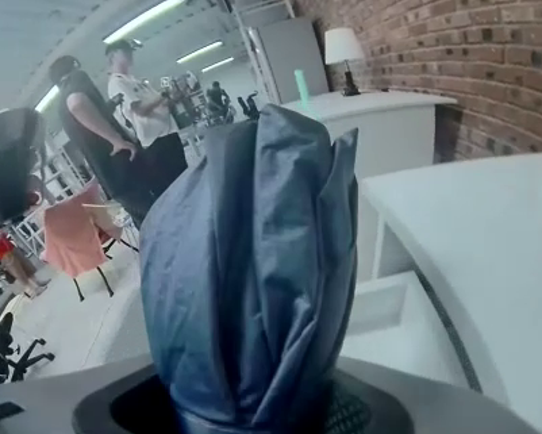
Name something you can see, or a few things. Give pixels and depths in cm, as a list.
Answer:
- umbrella [249,258]: 6.9 cm

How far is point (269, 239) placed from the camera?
70 mm

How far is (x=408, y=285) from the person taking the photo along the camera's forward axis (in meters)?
0.219

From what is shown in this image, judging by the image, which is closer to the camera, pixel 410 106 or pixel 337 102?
pixel 410 106

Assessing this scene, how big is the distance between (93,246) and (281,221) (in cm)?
182.4

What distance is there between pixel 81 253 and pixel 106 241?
253mm

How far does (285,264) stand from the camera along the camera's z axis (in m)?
0.068

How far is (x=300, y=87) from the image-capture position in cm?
138.3

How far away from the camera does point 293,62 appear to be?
1745 mm

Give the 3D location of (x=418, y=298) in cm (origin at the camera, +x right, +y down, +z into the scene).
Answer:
(17.2, 8.6, 20.3)

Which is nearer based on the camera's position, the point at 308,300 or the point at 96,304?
the point at 308,300

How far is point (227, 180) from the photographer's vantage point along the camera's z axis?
70 mm

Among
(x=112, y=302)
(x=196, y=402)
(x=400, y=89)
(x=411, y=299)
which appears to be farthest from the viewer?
(x=112, y=302)

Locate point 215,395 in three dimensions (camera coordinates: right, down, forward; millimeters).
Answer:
(-18, 63, 54)

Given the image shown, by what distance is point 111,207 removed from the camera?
4.465 ft

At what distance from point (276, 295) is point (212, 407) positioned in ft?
0.162

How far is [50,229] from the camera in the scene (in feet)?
3.181

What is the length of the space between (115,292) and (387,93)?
2.349 meters
